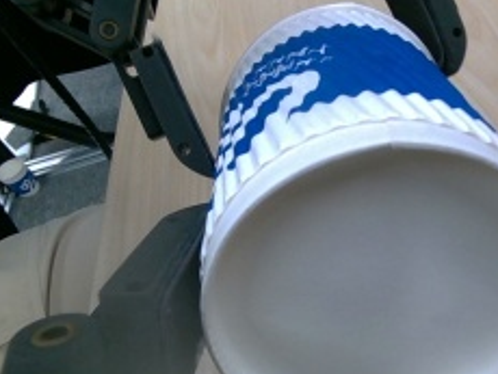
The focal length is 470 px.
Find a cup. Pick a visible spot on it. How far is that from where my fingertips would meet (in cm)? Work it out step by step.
Where the fingertips would meet: pixel (354, 234), depth ~ 11.2 cm
Cup: pixel (386, 269), depth ~ 7.3 cm
Ahead = object depth - fingertip depth = 7.3 - 11.2 = -3.9 cm
Right of the fingertips ~ 0.2 cm
Down from the fingertips ~ 0.3 cm
Total distance = sqrt(ahead**2 + right**2 + down**2) = sqrt((-3.9)**2 + 0.2**2 + 0.3**2) = 3.9 cm
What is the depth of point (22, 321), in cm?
31.8
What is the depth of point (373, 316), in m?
0.077
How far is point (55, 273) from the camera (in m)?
0.343
